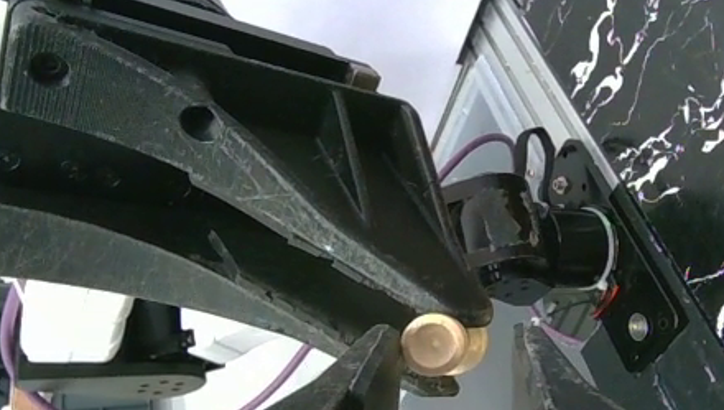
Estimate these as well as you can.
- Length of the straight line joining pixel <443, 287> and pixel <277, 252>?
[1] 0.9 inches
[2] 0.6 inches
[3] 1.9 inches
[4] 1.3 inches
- [3]
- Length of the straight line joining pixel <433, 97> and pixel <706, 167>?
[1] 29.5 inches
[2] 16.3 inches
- [2]
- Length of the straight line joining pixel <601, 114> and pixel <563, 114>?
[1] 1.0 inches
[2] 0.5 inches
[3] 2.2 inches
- [3]
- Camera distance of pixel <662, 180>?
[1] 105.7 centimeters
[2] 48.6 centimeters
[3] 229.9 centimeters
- [2]
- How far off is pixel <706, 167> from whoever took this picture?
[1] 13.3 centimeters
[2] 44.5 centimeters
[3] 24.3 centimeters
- [2]
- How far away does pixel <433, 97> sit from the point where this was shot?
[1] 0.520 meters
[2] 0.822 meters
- [2]
